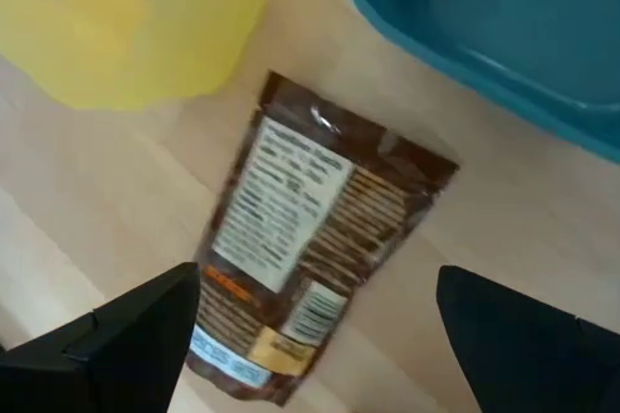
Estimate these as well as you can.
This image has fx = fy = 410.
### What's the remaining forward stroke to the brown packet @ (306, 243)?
Around 57 mm forward.

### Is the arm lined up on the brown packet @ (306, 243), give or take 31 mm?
yes

